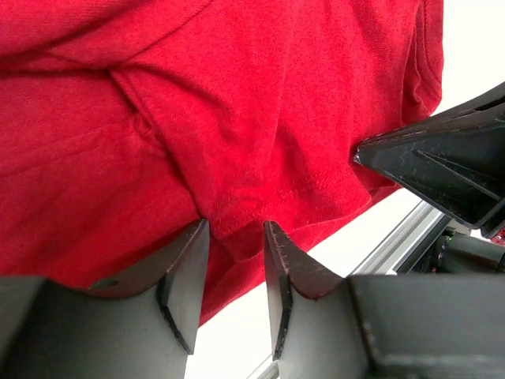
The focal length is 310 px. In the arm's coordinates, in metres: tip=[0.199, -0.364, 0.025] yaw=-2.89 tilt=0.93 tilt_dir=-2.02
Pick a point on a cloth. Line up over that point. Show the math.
Cloth: pixel (155, 116)
Where the gripper would land: (232, 226)
Gap right in the picture ≈ -0.035 m
Gap up in the picture ≈ 0.051 m
Picture right, in the arm's axes = (cos(yaw), sin(yaw)) = (cos(-2.89), sin(-2.89)) = (-0.969, -0.249)
Picture up, in the arm's axes = (-sin(yaw), cos(yaw)) = (0.249, -0.969)
Move = gap right × picture right + gap up × picture up = -0.035 × (-0.969, -0.249) + 0.051 × (0.249, -0.969) = (0.047, -0.041) m
Target = tip + move = (0.199, -0.364) + (0.047, -0.041) = (0.246, -0.405) m
Length of the move = √(0.047² + (-0.041)²) = 0.062 m
Lined up before the move (within 0.02 m)? 0.062 ≥ 0.02, so no
